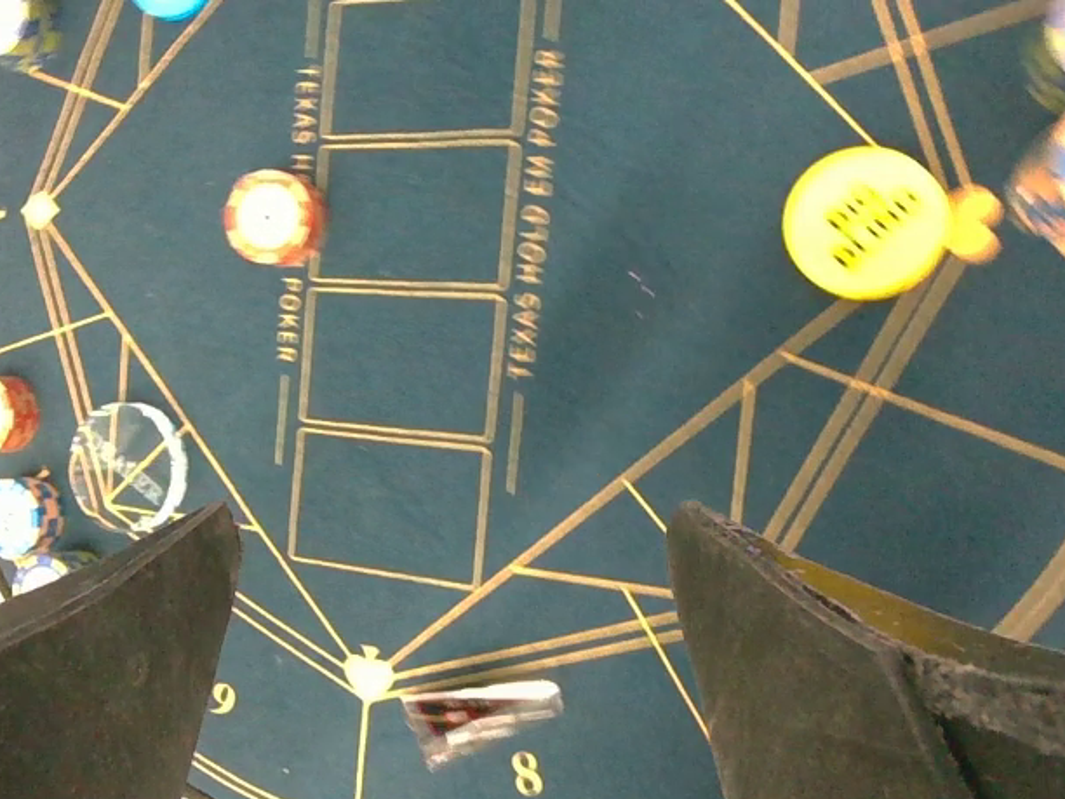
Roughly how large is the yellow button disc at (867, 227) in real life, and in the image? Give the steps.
Real size ~ 5.4 cm
Opposite edges: (867, 147), (867, 300)
Size in pixels = 300 - 147 = 153 px
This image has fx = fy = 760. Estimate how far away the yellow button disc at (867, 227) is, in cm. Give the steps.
Depth = focal length * real size / size in pixels = 760 * 5.4 / 153 = 26.8 cm
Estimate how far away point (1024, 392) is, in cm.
25.2
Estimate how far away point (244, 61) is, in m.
0.345
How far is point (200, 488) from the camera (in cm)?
35.9
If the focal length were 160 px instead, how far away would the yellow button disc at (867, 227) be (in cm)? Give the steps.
Depth = focal length * real size / size in pixels = 160 * 5.4 / 153 = 5.6 cm
